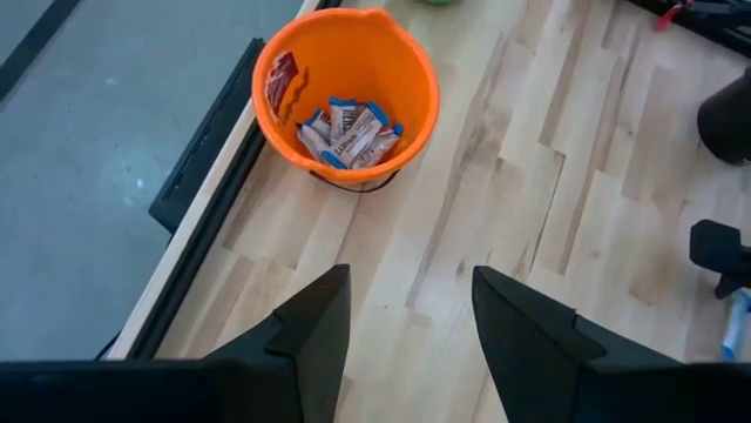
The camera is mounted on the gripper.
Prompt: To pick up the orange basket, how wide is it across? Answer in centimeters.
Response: around 16.6 centimetres

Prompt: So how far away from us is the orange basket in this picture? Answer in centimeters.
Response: around 39.9 centimetres

